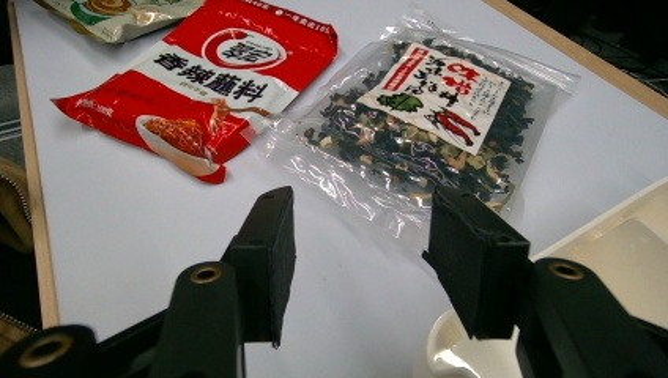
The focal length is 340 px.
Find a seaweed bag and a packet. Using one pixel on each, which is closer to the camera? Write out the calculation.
Seaweed bag: pixel (427, 117), depth ≈ 26.3 cm
Packet: pixel (112, 19), depth ≈ 32.6 cm
Compare the depths: 26.3 < 32.6
Closer: seaweed bag
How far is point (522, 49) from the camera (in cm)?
37.9
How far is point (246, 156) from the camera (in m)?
0.264
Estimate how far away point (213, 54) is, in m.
0.328
